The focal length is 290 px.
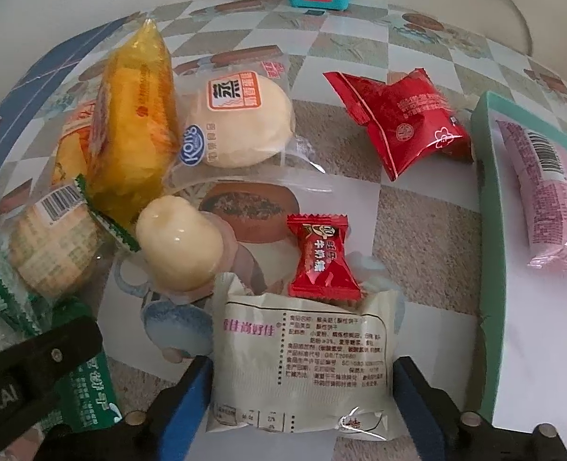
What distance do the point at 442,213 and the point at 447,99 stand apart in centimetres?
11.6

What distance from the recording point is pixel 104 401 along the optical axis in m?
0.095

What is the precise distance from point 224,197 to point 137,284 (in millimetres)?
65

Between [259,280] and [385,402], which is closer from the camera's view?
[385,402]

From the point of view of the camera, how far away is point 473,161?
160 mm

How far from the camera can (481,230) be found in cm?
13.8

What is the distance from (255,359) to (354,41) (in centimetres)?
27.7

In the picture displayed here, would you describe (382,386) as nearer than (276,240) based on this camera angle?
Yes

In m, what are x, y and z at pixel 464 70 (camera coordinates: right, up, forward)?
(0.171, 0.169, 0.216)

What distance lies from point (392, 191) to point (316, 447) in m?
0.133

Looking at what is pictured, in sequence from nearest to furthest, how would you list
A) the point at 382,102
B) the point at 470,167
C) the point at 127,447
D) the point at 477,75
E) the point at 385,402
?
1. the point at 127,447
2. the point at 385,402
3. the point at 382,102
4. the point at 470,167
5. the point at 477,75

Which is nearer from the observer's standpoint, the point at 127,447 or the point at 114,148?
the point at 127,447

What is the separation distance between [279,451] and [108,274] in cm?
12.6

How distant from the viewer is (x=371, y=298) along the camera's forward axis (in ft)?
0.358

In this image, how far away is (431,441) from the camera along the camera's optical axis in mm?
57

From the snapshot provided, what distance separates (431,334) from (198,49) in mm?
299

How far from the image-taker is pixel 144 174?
12.1 cm

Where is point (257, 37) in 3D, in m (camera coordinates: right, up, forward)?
(-0.028, 0.192, 0.241)

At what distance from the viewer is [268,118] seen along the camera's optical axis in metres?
0.135

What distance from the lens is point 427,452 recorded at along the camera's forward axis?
0.058 meters

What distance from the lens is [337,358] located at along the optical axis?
96 millimetres

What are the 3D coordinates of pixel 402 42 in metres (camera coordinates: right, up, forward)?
(0.114, 0.199, 0.234)

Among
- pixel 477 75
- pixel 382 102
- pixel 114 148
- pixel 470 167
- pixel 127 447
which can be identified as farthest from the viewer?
pixel 477 75
